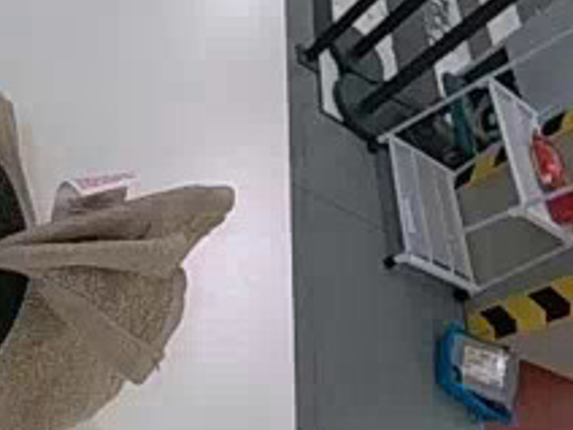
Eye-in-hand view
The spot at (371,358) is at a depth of 1.81 m.
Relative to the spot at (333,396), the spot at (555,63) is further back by 0.72 m.
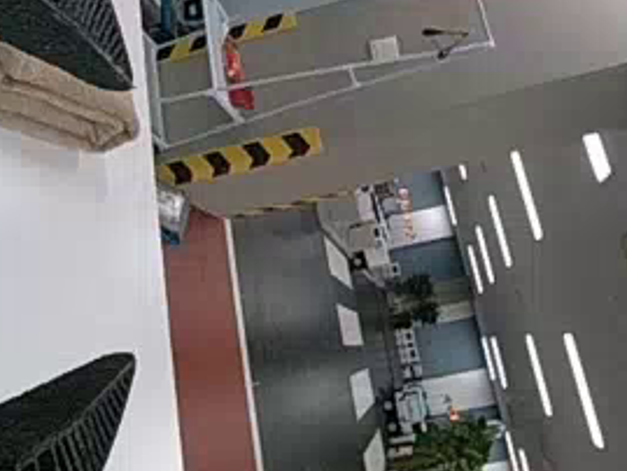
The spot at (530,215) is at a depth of 6.26 m.
